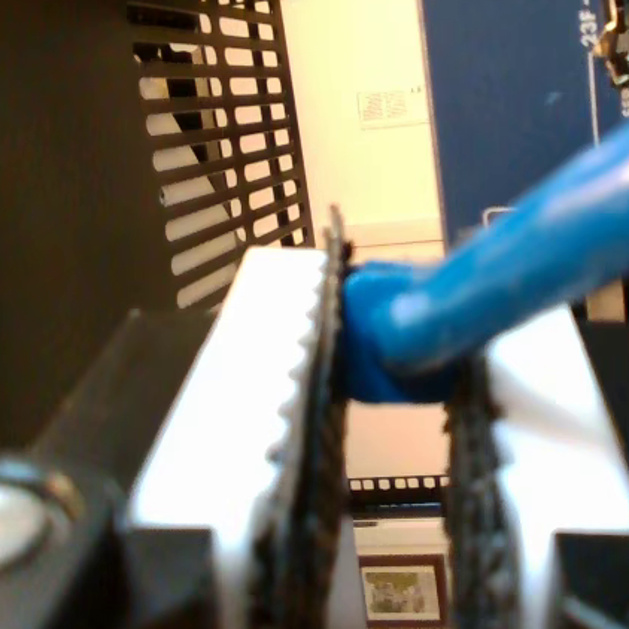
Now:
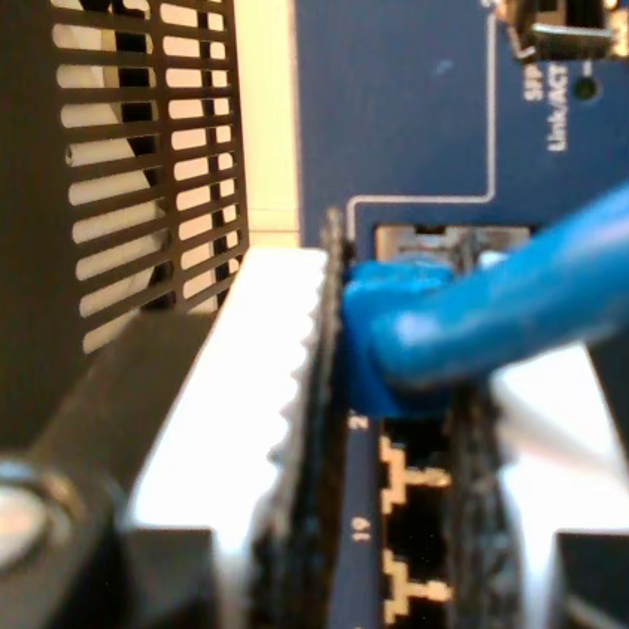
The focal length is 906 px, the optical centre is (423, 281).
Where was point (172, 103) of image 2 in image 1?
[242, 139]
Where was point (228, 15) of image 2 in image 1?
[281, 51]
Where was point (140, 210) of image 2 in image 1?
[224, 241]
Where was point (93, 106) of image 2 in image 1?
[176, 149]
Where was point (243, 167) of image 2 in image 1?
[306, 192]
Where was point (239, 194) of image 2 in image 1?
[304, 217]
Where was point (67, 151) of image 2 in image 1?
[159, 192]
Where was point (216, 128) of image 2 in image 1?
[279, 158]
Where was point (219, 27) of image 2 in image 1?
[273, 63]
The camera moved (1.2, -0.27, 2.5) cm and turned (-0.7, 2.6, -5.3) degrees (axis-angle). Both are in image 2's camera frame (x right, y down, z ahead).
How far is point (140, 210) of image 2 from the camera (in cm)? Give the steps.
Match in image 1: (224, 241)
Lens distortion: small
Without the rotation = (224, 241) rotated by (0.7, -2.6, 5.3) degrees = (185, 209)
Disparity in x = 185 - 140 = 45 px
Pixels from centre = 185 - 423 = -238 px
Depth = (focal length * move right - pixels from centre * move ahead) / disparity = (906 * 1.2 - (-238) * 2.5) / 45 = (1087.2 - (-595)) / 45 = 1682.2 / 45 = 37.4 cm
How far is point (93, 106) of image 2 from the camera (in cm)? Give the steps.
Match in image 1: (176, 149)
Lens distortion: small
Without the rotation = (176, 149) rotated by (0.7, -2.6, 5.3) degrees = (145, 111)
Disparity in x = 145 - 93 = 52 px
Pixels from centre = 145 - 423 = -278 px
Depth = (focal length * move right - pixels from centre * move ahead) / disparity = (906 * 1.2 - (-278) * 2.5) / 52 = (1087.2 - (-695)) / 52 = 1782.2 / 52 = 34.3 cm
